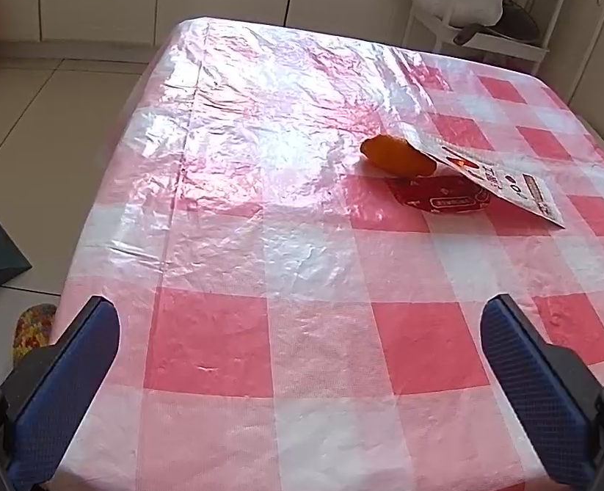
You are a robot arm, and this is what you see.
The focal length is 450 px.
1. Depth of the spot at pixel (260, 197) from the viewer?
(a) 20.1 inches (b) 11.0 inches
(b)
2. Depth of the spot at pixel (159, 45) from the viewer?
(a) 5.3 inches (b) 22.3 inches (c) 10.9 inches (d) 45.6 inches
(d)
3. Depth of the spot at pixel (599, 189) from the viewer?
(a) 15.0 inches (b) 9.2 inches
(a)
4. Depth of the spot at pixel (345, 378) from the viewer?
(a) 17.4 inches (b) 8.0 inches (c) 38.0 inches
(b)
